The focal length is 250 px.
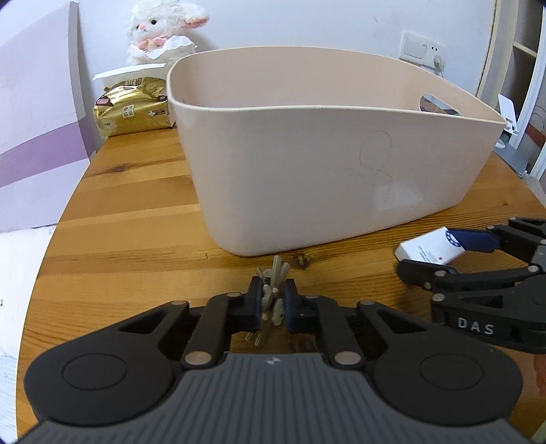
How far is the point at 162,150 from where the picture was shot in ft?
0.953

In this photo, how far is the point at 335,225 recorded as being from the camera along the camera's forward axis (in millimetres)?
167

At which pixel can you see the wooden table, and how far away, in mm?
[130,239], 193 mm

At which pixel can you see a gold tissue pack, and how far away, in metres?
[133, 110], 0.302 metres

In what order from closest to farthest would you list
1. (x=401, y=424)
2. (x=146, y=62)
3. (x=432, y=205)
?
1. (x=401, y=424)
2. (x=432, y=205)
3. (x=146, y=62)

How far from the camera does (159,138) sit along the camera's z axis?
1.031 ft

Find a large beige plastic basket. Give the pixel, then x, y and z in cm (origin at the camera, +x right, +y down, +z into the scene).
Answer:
(307, 164), at (1.6, -2.8, 11.8)

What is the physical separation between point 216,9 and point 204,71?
1.060ft

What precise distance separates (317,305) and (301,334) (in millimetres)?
61

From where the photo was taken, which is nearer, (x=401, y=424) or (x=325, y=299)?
(x=401, y=424)

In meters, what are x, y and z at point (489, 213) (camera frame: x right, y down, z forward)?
(0.265, -0.011, 0.229)

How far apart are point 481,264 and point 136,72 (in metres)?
0.478

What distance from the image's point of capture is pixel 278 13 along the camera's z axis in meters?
0.405

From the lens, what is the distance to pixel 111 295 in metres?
0.157

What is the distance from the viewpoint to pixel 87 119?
421 mm

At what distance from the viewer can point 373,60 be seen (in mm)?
265

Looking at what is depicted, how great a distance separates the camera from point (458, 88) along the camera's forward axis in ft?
0.659

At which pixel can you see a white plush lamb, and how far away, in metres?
(164, 31), 0.314 metres

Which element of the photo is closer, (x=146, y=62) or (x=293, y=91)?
(x=293, y=91)

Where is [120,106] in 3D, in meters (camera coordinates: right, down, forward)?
(-0.226, -0.173, 0.300)

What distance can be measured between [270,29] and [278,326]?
0.554 metres

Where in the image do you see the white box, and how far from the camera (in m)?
(427, 248), 0.171 m
